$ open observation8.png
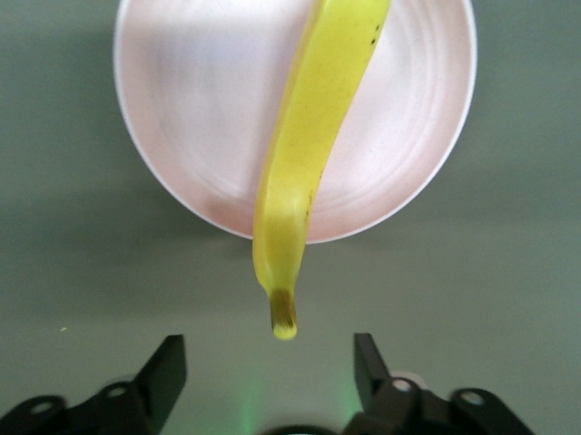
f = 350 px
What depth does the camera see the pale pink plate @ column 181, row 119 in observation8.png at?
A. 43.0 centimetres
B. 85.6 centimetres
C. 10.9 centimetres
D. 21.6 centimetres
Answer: D. 21.6 centimetres
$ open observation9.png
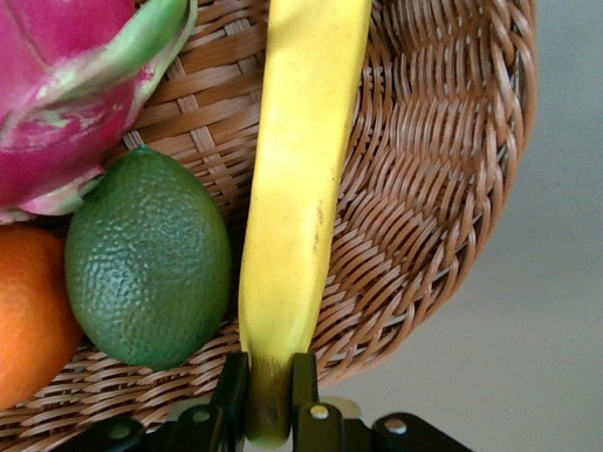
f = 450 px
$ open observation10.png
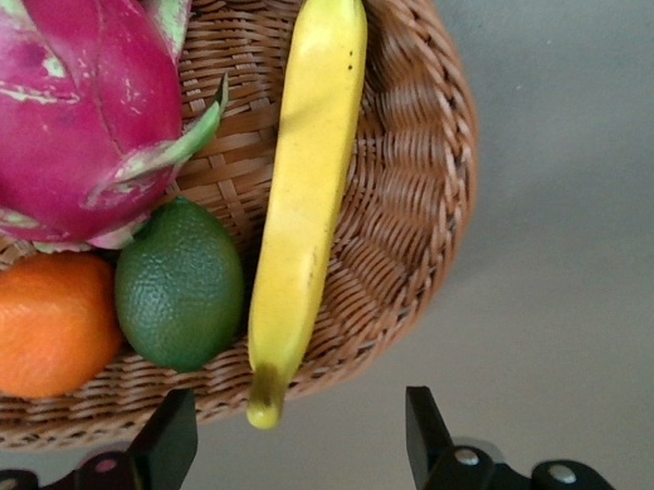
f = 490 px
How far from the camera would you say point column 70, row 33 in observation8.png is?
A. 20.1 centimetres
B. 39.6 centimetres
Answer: A. 20.1 centimetres
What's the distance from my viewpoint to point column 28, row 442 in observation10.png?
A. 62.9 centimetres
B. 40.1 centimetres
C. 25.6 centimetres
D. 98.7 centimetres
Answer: C. 25.6 centimetres
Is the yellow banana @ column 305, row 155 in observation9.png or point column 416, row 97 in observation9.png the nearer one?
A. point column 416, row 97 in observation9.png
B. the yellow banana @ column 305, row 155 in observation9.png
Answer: B. the yellow banana @ column 305, row 155 in observation9.png
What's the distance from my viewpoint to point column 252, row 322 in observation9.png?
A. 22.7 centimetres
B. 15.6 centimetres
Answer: B. 15.6 centimetres
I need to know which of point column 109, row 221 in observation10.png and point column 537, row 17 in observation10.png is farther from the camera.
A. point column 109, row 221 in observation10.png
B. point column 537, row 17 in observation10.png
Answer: B. point column 537, row 17 in observation10.png
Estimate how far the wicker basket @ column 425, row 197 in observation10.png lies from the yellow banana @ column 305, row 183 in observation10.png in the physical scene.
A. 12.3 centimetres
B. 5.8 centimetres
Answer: B. 5.8 centimetres
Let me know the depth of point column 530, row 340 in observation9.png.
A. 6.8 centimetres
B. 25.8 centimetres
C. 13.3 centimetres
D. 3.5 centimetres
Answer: B. 25.8 centimetres
